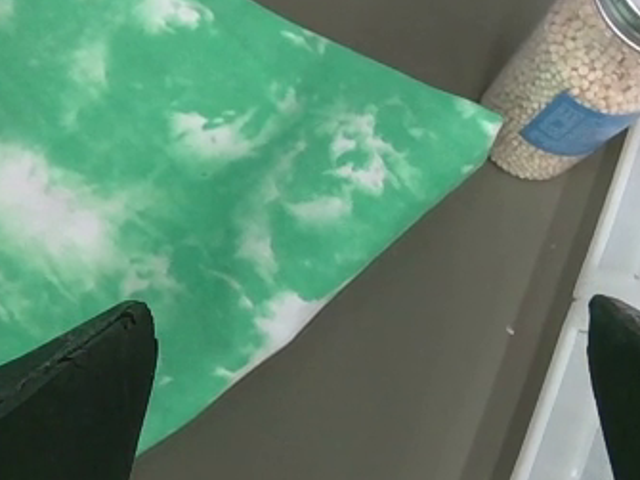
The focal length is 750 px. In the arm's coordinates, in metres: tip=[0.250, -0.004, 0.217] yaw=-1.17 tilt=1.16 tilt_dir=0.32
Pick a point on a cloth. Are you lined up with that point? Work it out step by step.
Cloth: at (20, 119)
Spot straight below the gripper: (289, 386)
Gap right in the picture: about -0.122 m
Gap up in the picture: about 0.107 m
Picture right, in the arm's axes = (cos(yaw), sin(yaw)) = (cos(-1.17), sin(-1.17)) = (0.390, -0.921)
Picture up, in the arm's axes = (-sin(yaw), cos(yaw)) = (0.921, 0.390)
Move = gap right * picture right + gap up * picture up = -0.122 * (0.390, -0.921) + 0.107 * (0.921, 0.390) = (0.051, 0.154) m
Goal = tip + move = (0.250, -0.004) + (0.051, 0.154) = (0.301, 0.150) m
Distance to move = sqrt(0.051^2 + 0.154^2) = 0.162 m
Lined up (within 0.02 m)? 0.162 >= 0.02, so no
